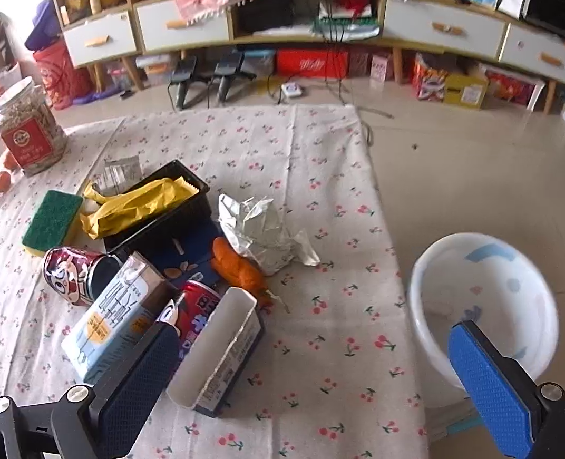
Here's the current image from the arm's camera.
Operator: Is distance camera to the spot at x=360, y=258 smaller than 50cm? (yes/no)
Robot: Yes.
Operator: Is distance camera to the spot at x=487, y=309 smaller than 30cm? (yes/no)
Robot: No.
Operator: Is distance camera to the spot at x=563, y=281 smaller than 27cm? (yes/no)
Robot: No.
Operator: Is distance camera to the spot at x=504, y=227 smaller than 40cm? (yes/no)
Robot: No.
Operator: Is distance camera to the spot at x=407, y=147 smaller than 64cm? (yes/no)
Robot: No.
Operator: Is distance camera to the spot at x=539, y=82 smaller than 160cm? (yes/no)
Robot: Yes.
